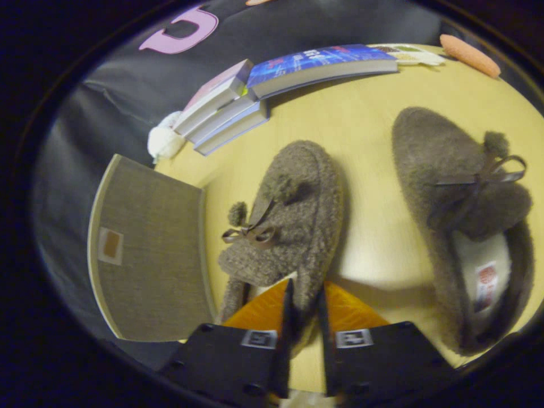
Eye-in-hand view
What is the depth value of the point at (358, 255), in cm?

Depth: 14.5 centimeters.

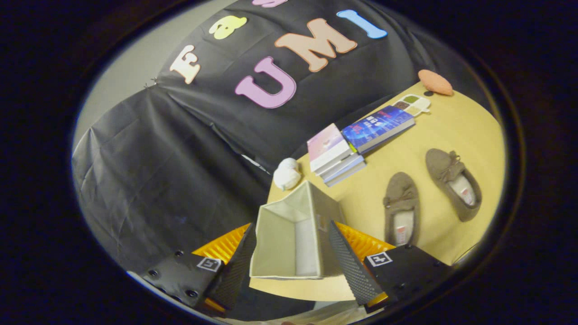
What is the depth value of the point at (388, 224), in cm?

Depth: 26.9 centimeters.

